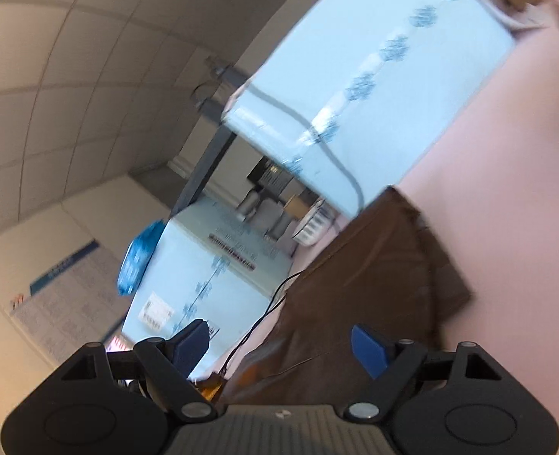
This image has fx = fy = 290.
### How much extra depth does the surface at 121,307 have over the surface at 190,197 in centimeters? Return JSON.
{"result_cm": 140.7}

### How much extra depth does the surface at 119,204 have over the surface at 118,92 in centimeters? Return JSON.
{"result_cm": 67.2}

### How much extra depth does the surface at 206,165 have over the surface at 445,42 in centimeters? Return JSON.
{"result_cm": 25.9}

